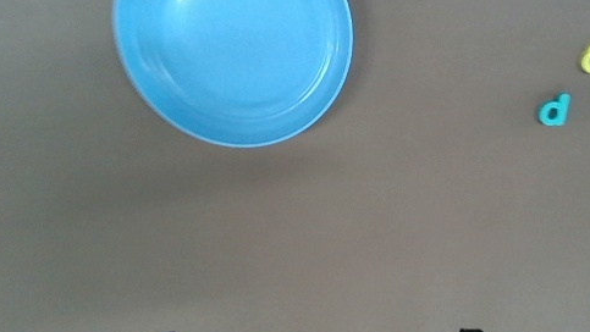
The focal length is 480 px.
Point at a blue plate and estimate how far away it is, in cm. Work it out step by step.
Pixel: (233, 21)
Edges: (114, 26), (351, 26)
Apparent size = 351 - 114 = 237 px
True size ≈ 19.7 cm
Distance = focal length × true size / apparent size = 480 × 19.7 / 237 = 39.9 cm
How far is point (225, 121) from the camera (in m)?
0.441
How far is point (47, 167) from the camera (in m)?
0.467
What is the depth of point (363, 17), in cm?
41.7
